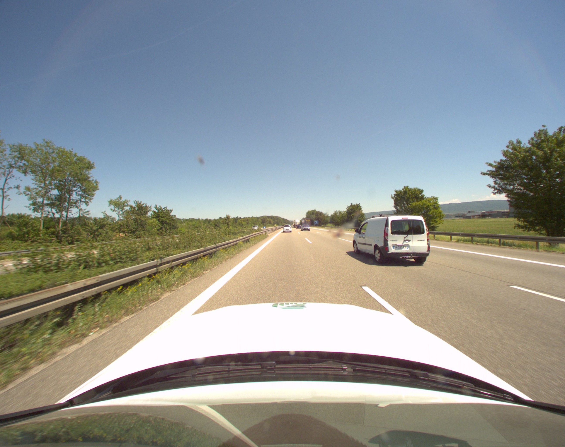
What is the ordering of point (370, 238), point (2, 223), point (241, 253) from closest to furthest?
1. point (370, 238)
2. point (241, 253)
3. point (2, 223)

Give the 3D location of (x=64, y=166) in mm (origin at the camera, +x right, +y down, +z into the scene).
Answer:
(-24981, -6154, 23750)

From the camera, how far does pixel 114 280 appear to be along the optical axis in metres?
4.00

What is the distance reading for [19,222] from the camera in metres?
21.3

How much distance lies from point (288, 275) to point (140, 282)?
3769 millimetres

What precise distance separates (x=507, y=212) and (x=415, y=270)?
56.2ft

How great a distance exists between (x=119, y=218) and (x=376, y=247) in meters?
39.5

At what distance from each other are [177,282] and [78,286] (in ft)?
7.71

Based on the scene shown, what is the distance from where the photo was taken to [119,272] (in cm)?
404

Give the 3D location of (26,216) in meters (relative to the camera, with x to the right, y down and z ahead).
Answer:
(-26.70, -0.61, 21.74)

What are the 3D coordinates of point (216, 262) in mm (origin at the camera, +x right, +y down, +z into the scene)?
(-2749, 1572, 8283)

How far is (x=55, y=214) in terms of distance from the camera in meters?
26.5

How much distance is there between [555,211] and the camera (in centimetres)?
1379

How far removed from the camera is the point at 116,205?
32899 mm

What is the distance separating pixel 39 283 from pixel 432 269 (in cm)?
939

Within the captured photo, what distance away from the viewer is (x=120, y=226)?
1266 inches

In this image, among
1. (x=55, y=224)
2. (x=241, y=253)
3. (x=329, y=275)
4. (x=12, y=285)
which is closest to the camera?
(x=12, y=285)

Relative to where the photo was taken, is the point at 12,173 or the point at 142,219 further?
the point at 142,219

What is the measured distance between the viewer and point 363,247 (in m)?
9.65

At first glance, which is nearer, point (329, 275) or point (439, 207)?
point (329, 275)

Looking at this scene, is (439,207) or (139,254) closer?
(139,254)

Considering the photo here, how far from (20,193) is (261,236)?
90.7 ft

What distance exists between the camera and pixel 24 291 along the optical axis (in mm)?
2991
